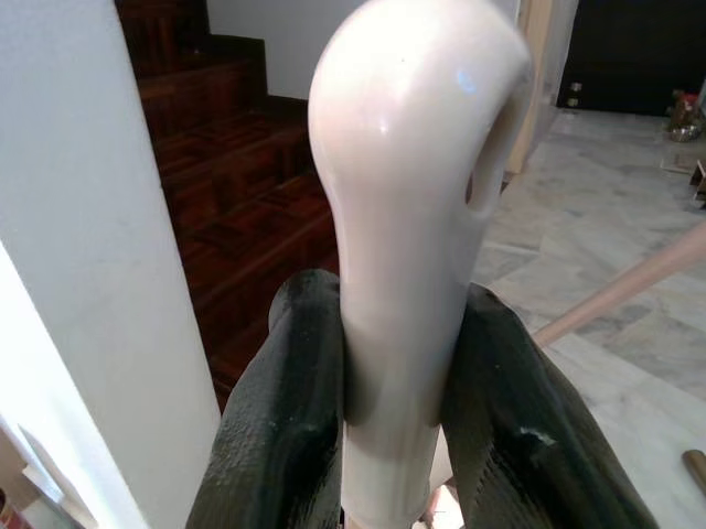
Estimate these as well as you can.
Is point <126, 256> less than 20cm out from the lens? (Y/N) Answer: N.
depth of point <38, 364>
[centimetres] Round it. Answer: 44cm.
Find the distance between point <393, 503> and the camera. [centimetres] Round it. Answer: 10cm.
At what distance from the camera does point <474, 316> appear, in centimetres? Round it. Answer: 7cm.
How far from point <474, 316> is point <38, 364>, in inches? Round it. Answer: 20in.
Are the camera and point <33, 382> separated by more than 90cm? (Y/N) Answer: N.
